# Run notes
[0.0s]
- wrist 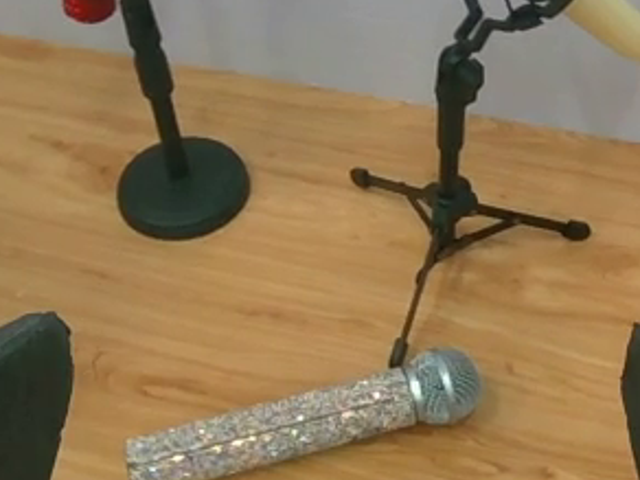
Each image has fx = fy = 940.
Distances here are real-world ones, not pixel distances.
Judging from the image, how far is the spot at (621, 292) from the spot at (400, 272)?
Roughly 16.8 cm.
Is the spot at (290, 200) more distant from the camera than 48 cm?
Yes.
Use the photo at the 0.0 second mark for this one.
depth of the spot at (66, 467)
Roughly 63.8 cm.
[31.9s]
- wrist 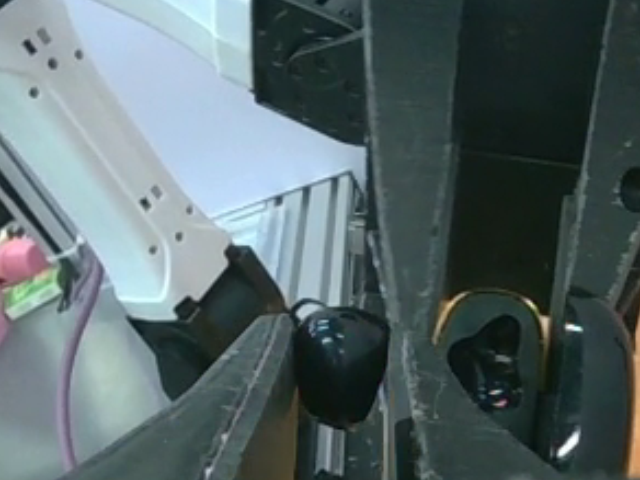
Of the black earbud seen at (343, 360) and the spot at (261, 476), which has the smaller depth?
The spot at (261, 476).
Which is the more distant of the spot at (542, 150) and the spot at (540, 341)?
The spot at (542, 150).
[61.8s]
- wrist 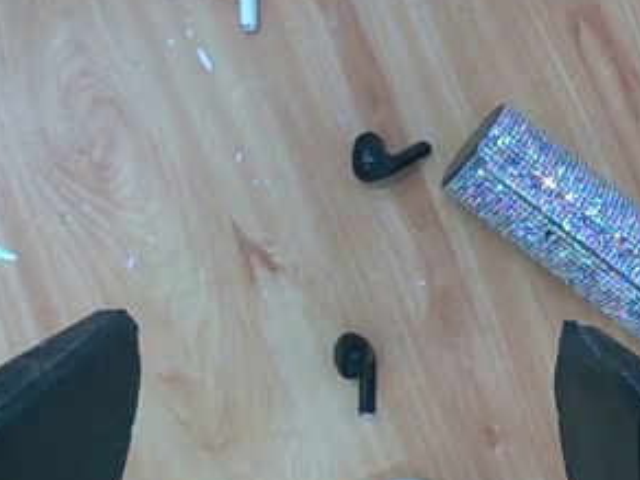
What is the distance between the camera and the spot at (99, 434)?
Roughly 13.2 cm.
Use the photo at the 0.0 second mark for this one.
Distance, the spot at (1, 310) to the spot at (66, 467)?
Roughly 15.6 cm.
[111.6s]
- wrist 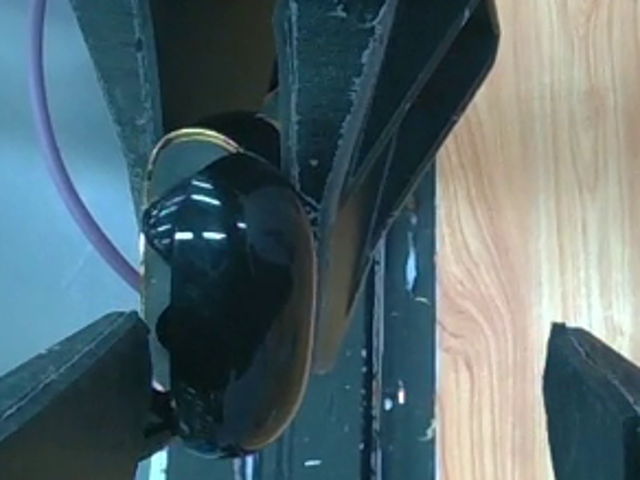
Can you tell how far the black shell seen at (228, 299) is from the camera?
Roughly 14.2 cm.
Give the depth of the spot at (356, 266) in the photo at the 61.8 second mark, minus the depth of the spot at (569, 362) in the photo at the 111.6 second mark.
22.4 cm.
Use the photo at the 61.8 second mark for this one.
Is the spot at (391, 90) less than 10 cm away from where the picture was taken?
No.
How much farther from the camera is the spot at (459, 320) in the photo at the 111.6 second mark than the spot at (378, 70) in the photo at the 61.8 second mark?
9.8 cm.
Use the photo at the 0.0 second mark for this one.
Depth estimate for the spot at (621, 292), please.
Roughly 69.7 cm.
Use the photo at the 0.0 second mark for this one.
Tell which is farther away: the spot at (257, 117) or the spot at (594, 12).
The spot at (257, 117).
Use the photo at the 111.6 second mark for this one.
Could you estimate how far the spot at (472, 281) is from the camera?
Roughly 45.8 cm.
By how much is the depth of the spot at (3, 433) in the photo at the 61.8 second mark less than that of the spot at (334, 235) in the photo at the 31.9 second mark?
73.6 cm.
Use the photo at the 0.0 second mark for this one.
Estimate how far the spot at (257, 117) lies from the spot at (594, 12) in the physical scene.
Roughly 35.5 cm.
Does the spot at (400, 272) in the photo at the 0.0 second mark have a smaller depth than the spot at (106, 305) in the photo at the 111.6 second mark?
No.
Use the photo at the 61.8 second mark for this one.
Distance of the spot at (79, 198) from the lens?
Roughly 34.0 cm.
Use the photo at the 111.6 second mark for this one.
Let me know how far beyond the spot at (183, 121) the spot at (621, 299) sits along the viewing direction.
Roughly 24.5 cm.
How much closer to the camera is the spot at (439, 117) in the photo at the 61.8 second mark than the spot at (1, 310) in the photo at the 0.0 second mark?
37.5 cm.
